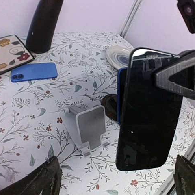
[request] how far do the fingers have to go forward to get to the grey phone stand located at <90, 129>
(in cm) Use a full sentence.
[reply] Along the tool axis, the grey phone stand located at <90, 129> sits beyond the tool tip by 14.4 centimetres.
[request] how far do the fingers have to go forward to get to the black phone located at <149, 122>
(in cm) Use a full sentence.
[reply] Along the tool axis, the black phone located at <149, 122> sits beyond the tool tip by 5.8 centimetres.
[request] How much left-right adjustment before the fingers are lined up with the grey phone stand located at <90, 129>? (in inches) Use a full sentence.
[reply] The lateral move that lines the hand up with the grey phone stand located at <90, 129> is 2.1 inches left.
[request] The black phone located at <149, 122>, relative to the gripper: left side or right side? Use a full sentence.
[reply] Aligning the TCP with the black phone located at <149, 122> requires a shift to the right.
